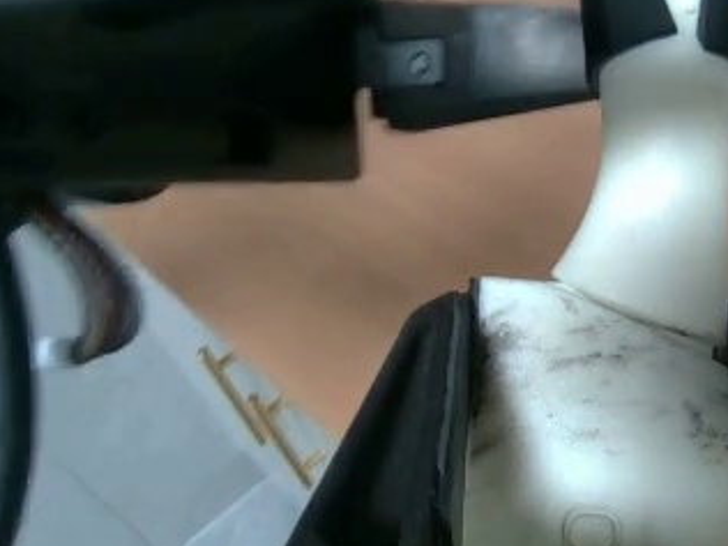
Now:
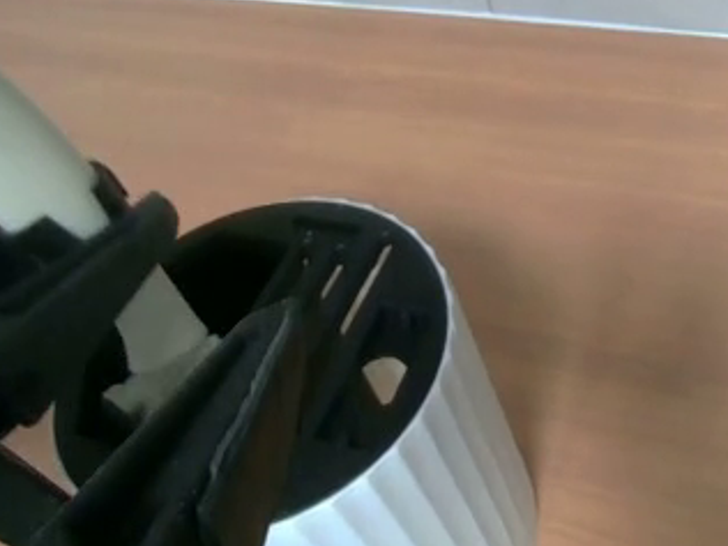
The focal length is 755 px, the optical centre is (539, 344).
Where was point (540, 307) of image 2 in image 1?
out of view
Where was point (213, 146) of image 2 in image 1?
hidden
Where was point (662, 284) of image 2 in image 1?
out of view
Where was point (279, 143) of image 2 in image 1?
hidden
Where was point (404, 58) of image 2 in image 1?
out of view
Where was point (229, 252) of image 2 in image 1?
out of view
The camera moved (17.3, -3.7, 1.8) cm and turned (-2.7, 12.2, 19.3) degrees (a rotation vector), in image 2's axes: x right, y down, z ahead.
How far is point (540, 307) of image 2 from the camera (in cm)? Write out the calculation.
In image 1: out of view, so can't triangulate
Estimated depth ≈ 52.8 cm
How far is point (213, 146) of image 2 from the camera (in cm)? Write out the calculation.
In image 1: hidden, so can't triangulate
Estimated depth ≈ 69.2 cm
